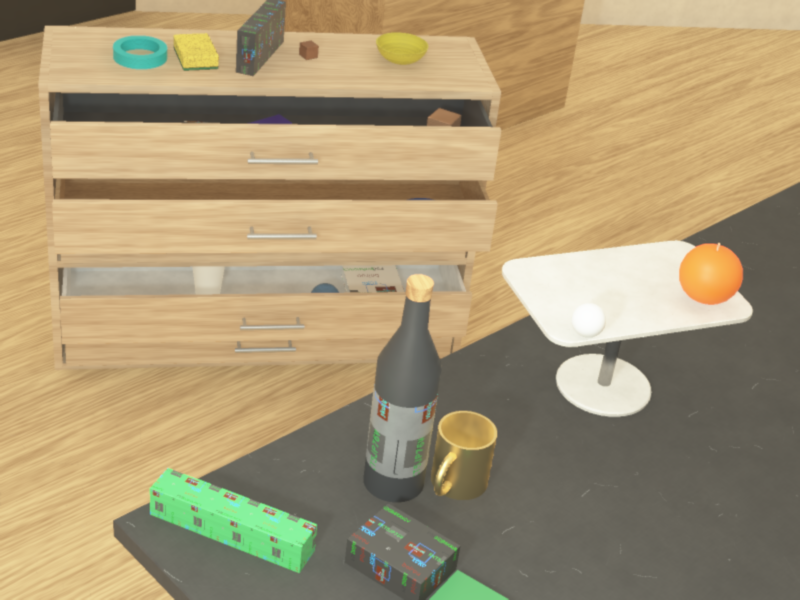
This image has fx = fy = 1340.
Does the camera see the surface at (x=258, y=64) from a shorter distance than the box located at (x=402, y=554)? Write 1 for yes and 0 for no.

0

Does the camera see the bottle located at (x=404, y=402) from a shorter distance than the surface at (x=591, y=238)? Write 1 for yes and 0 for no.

1

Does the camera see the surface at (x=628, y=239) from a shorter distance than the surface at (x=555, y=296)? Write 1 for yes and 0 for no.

0

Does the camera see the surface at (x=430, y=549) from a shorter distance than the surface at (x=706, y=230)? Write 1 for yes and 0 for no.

1

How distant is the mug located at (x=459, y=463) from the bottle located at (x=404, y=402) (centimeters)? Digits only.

13

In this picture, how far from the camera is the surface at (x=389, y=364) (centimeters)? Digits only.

154

